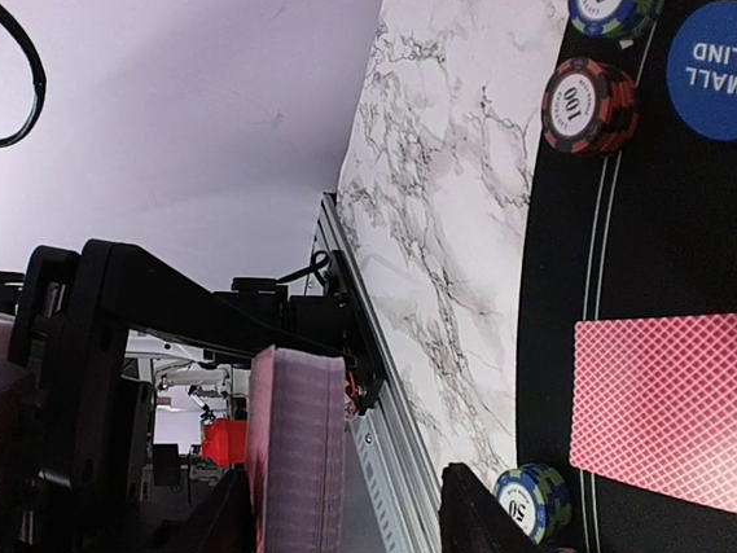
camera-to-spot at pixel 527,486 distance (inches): 6.8
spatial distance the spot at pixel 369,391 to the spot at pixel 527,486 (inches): 9.4
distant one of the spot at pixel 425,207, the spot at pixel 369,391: spot at pixel 369,391
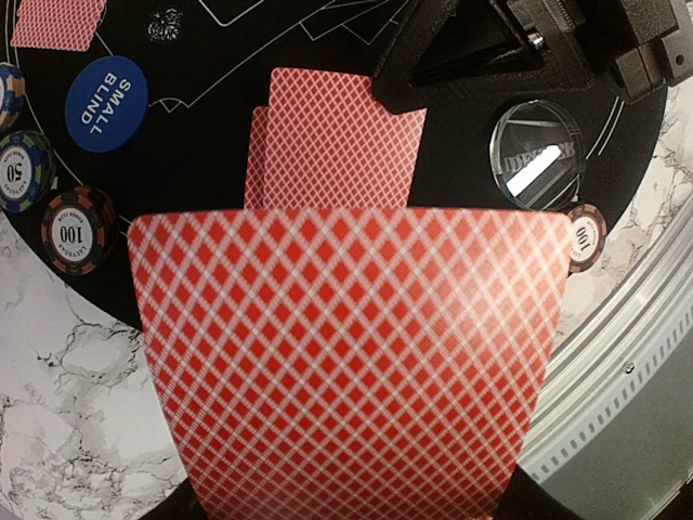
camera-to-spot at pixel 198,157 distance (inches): 6.0
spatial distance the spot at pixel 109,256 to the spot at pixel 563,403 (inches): 12.4
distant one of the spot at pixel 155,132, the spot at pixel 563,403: spot at pixel 563,403
